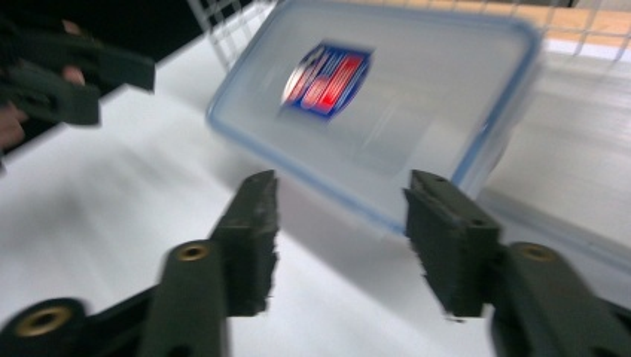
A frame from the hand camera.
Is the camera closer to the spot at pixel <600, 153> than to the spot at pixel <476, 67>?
No
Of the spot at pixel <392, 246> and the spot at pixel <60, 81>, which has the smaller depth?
Depth-wise, of the spot at pixel <392, 246> and the spot at pixel <60, 81>, the nearer is the spot at pixel <60, 81>.
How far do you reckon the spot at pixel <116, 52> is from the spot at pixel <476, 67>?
From the spot at pixel <116, 52> to the spot at pixel <476, 67> it is 0.229 meters.
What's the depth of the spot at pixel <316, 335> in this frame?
The spot at pixel <316, 335> has a depth from the camera of 0.189 meters.
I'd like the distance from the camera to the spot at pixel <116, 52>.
Relative to the camera, the spot at pixel <116, 52> sits at a depth of 0.221 meters.
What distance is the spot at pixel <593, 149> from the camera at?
The camera sees the spot at pixel <593, 149> at a depth of 0.216 meters.
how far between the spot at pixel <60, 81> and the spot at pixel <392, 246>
The straight-line distance between the spot at pixel <60, 81> and the spot at pixel <392, 246> is 0.208 meters.
